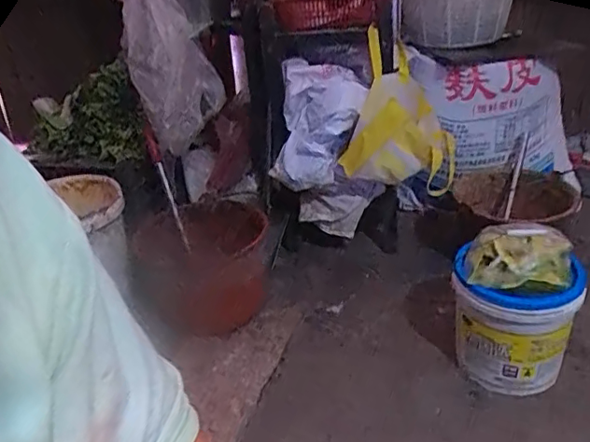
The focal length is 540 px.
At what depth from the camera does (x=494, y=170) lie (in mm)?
1611

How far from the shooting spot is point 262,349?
1.339m

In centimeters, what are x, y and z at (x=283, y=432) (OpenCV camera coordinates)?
(-2.4, 43.2, 112.6)

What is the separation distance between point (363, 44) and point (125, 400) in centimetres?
117.3

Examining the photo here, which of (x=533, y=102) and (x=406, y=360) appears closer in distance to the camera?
(x=406, y=360)

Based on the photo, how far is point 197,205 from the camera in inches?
58.05

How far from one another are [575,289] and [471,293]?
0.596 feet

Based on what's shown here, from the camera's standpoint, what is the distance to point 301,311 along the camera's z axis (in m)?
1.388

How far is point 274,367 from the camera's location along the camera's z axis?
127.4cm

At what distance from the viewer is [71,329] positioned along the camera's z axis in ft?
0.768

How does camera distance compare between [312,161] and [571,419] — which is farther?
[312,161]

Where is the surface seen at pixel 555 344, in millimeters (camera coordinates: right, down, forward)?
(489, 232, 1022)

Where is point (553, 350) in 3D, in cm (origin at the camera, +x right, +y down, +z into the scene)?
(49.0, 24.5, 103.4)

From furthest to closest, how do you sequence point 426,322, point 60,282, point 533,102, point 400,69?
point 533,102
point 426,322
point 400,69
point 60,282

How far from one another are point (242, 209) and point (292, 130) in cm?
25.6

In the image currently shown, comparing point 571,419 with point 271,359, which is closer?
point 571,419

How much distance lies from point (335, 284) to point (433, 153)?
1.489 ft

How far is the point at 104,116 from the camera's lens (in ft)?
4.662

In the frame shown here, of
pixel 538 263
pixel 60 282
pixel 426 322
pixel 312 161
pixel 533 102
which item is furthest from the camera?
pixel 533 102

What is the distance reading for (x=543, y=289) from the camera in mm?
1005

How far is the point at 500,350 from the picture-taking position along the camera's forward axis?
42.03 inches

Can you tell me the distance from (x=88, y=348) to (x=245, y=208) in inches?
46.68

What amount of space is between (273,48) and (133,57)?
32.3 cm
